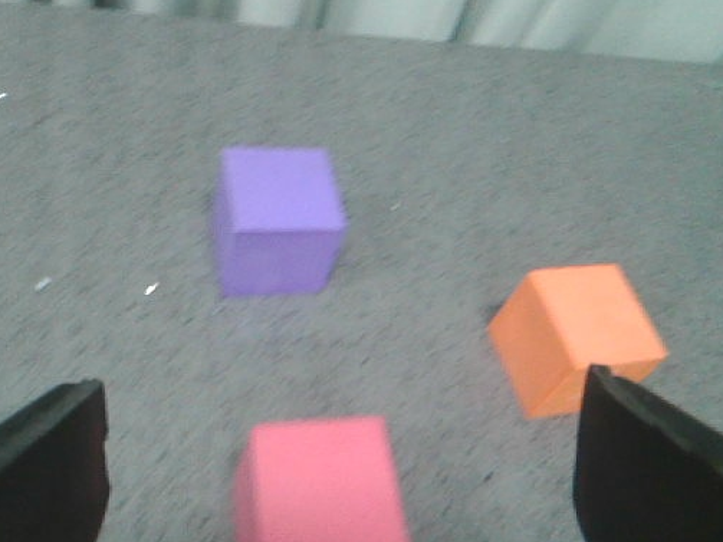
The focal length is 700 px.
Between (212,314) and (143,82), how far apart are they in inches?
8.07

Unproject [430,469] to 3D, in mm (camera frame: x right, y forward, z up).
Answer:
(36, 372, -104)

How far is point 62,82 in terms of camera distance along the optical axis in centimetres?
48.1

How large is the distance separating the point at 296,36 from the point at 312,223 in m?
0.27

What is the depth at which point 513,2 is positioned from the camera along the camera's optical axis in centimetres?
62.4

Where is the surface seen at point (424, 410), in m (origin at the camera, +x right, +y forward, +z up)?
(0.035, 0.393, -0.077)

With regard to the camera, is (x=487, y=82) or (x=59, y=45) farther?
(x=487, y=82)

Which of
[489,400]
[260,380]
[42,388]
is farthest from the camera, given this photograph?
[489,400]

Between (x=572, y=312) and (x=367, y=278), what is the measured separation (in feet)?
0.41

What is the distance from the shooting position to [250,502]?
29.4 cm

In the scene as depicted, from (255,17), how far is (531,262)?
1.007 feet

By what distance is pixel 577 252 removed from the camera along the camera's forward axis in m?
0.51

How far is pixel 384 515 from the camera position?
0.948 ft

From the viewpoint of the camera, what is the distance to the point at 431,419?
39.1cm

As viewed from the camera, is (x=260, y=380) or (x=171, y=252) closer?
(x=260, y=380)

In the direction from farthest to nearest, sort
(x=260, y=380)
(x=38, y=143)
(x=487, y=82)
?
(x=487, y=82) → (x=38, y=143) → (x=260, y=380)

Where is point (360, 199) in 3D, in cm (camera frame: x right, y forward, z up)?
(-0.1, 48.5, 5.0)

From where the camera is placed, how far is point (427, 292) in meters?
0.45

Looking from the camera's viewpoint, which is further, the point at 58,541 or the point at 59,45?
the point at 59,45

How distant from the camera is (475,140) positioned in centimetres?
55.9

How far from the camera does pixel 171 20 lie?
55.4cm

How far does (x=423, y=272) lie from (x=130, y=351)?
7.44 inches

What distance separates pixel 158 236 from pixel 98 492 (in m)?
0.34
